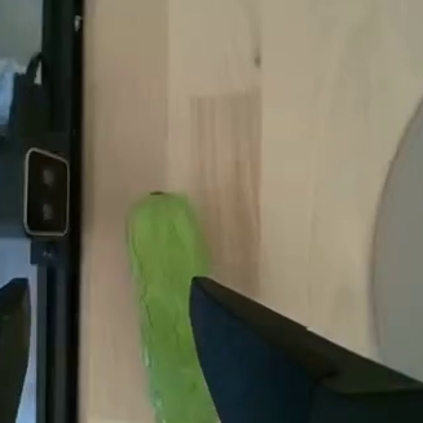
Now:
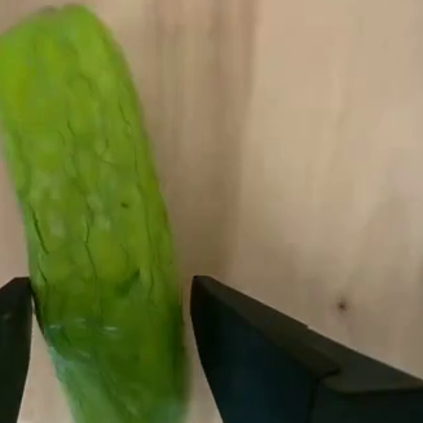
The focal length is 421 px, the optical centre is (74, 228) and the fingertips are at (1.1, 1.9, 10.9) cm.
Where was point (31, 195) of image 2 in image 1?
[146, 298]
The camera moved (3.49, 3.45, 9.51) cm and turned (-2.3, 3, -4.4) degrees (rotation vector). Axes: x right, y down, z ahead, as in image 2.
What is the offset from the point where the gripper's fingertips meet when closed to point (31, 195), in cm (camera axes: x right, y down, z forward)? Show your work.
In image 1: (146, 298)
Lens distortion: small
Without the rotation = (146, 298) rotated by (2.3, -3, 4.4) degrees = (118, 285)
Disparity in y = 285 - 195 = 90 px
Pixels from centre = 285 - 228 = 57 px
Depth = (focal length × move down - pixels from centre × move ahead) / disparity = (421 × 3.45 - 57 × 9.51) / 90 = (1452.45 - 542.07) / 90 = 910.38 / 90 = 10.1 cm
Right of the camera = (x - centre x) × depth / focal length = (31 - 74) × 10.1 / 421 = -1.0 cm
Down from the camera = (y - centre y) × depth / focal length = (195 - 228) × 10.1 / 421 = -0.8 cm
Offset = (right, down, depth) - fingertips = (-1.0, -0.8, 10.1) - (1.1, 1.9, 10.9) = (-2.1, -2.7, -0.8) cm
Would the fingertips close on that exact spot? no
